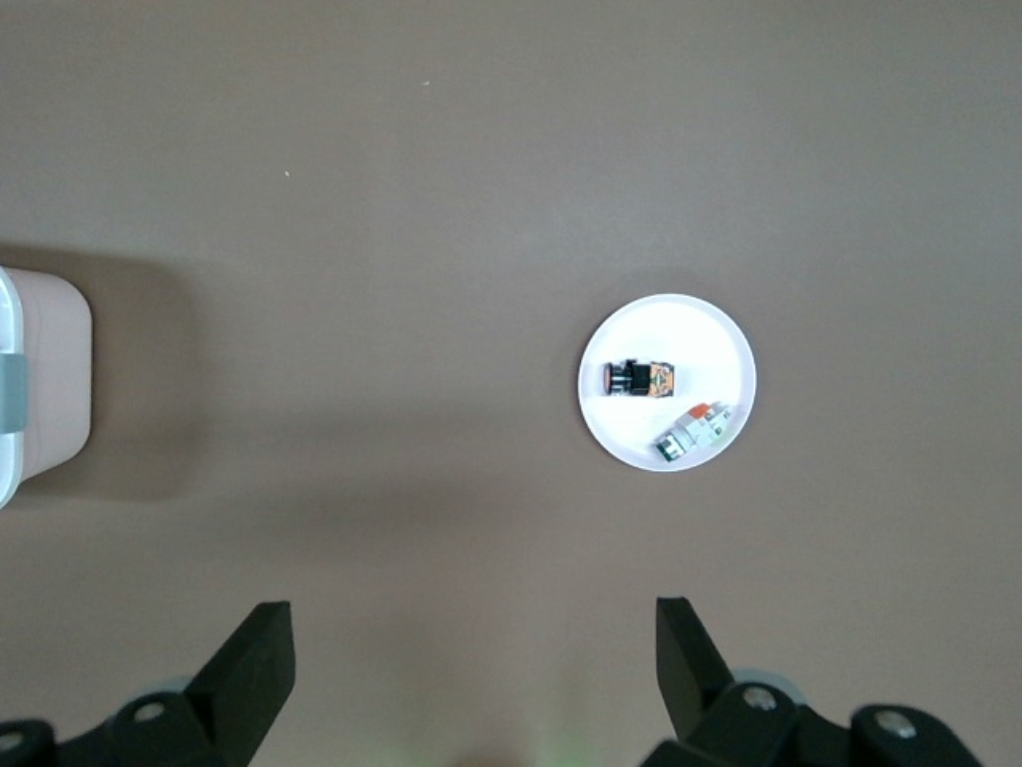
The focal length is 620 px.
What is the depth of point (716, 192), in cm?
63.0
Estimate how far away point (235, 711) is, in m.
0.12
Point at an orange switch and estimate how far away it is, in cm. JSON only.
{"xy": [641, 377], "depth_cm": 62.8}
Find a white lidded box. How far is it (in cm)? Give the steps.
Location: (50, 385)
Edges: (46, 274), (46, 470)
Size in pixels = 470 - 274 = 196 px
True size ≈ 18.6 cm
Depth = focal length * true size / size in pixels = 620 * 18.6 / 196 = 58.8 cm
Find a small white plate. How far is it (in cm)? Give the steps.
Location: (689, 326)
Edges: (578, 383), (756, 383)
Size in pixels = 756 - 578 = 178 px
True size ≈ 18.5 cm
Depth = focal length * true size / size in pixels = 620 * 18.5 / 178 = 64.4 cm
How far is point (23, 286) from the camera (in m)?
0.53
